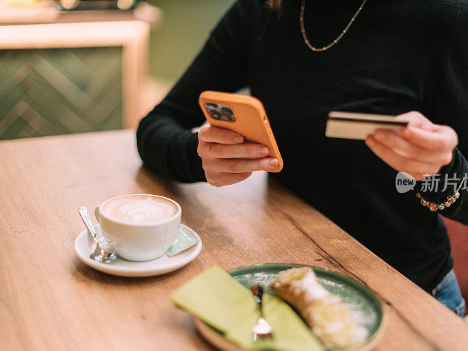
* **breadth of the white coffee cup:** 99 mm.
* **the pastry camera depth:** 876 mm.
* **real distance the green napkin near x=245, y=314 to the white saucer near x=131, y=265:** 176 mm.
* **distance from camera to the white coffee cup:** 955 mm.
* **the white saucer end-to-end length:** 140 mm.
